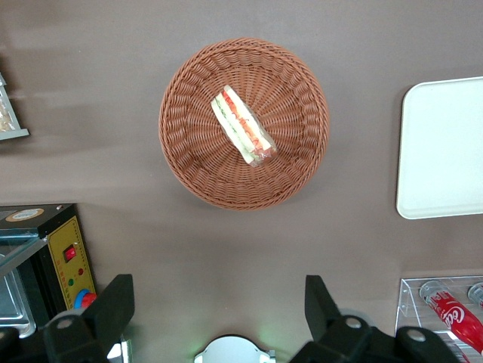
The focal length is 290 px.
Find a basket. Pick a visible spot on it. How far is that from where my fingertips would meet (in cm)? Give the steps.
Where the fingertips would meet: pixel (221, 279), depth ≈ 16.3 cm
Basket: pixel (274, 82), depth ≈ 51.4 cm
Forward = object depth - fingertip depth = 51.4 - 16.3 = 35.1 cm
Right of the fingertips ≈ 6.6 cm
Down from the fingertips ≈ -23.2 cm
Straight-line distance = √(forward² + right² + down²) = √(35.1² + 6.6² + (-23.2)²) = 42.6 cm
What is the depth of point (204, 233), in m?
0.628
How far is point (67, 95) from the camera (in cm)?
54.5
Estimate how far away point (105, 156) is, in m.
0.580
